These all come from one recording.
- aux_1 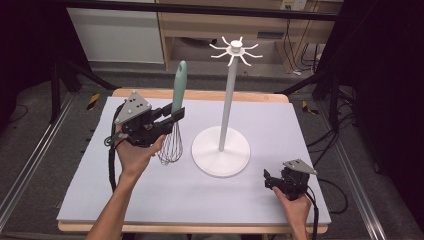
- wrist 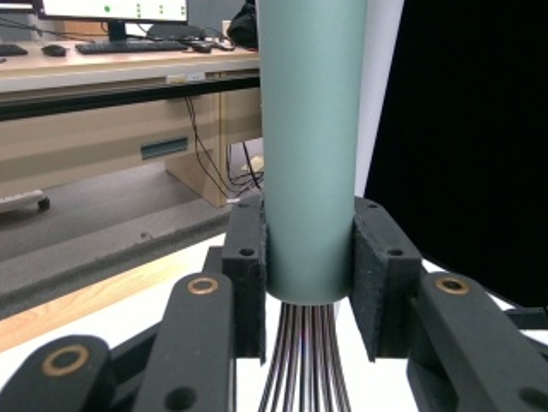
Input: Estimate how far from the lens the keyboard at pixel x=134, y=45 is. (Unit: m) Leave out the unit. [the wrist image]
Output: 1.530
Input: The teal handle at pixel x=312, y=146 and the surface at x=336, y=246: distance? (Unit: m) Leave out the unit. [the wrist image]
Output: 0.025
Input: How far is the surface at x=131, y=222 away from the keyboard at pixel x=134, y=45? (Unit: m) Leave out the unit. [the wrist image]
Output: 0.781
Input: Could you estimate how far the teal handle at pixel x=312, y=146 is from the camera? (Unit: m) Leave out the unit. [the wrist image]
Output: 0.085
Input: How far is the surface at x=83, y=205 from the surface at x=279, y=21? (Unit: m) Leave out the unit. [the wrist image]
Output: 2.014
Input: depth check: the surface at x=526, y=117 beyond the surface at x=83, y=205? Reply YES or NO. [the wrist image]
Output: NO
